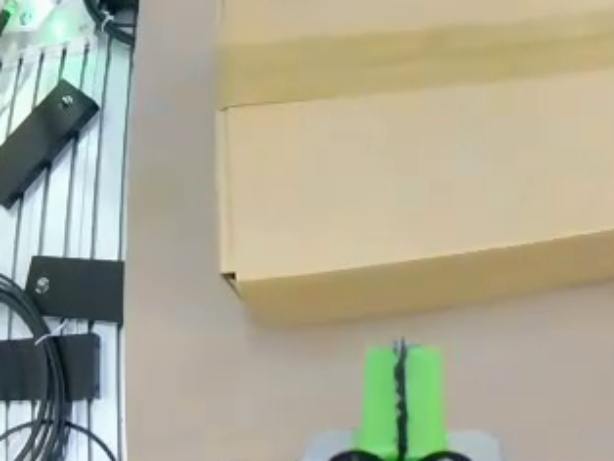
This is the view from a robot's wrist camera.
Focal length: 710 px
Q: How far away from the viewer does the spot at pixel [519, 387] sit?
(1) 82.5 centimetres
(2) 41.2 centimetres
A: (2)
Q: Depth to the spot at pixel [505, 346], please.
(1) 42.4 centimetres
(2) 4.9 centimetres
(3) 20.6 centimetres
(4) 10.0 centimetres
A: (1)
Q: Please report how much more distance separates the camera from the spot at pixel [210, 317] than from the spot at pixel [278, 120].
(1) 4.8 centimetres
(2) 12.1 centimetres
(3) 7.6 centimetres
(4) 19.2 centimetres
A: (3)
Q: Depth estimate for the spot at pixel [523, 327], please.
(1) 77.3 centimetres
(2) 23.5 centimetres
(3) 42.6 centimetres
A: (3)
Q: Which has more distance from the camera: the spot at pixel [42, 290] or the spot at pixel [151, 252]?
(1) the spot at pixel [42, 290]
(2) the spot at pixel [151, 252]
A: (1)
